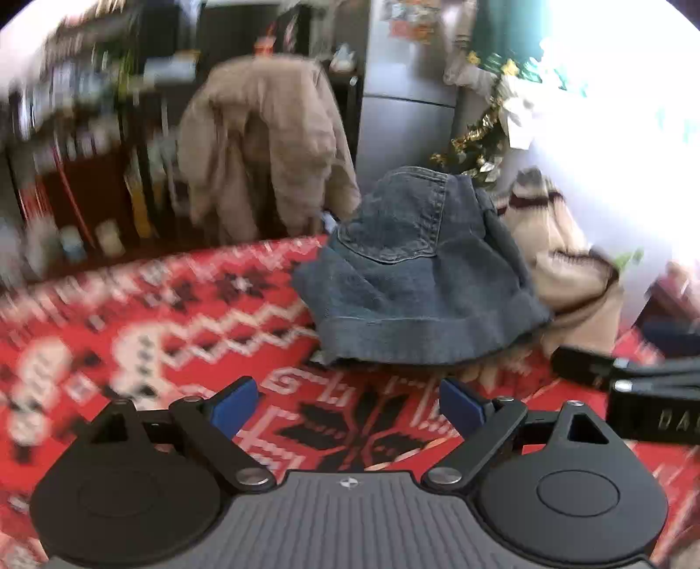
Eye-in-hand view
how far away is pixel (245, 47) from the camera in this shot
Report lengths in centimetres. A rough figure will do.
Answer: 120cm
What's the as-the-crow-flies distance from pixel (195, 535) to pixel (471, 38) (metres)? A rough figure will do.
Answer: 1.45m
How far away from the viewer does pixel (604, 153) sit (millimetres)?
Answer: 753mm
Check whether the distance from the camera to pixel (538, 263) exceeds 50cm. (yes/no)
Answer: No
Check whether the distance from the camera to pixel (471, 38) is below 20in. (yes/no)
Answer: No
